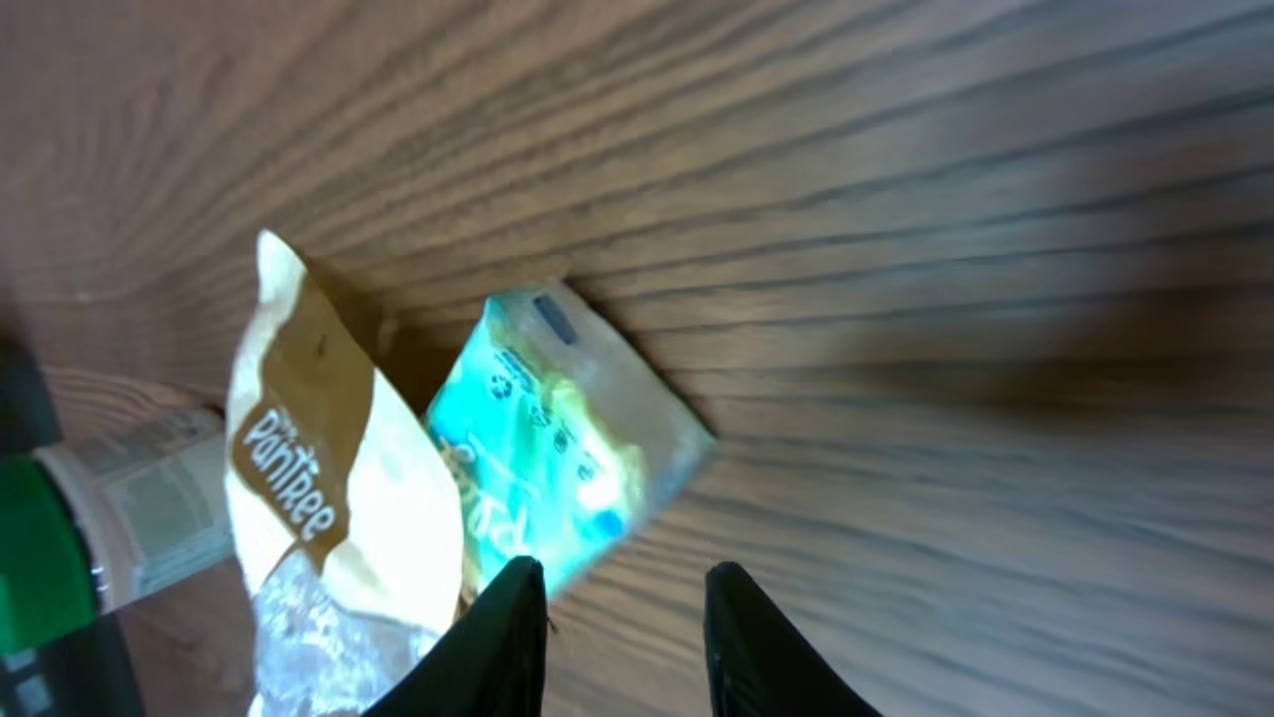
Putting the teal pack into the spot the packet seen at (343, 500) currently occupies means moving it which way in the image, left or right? left
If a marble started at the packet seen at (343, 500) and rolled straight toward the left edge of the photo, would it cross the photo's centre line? no
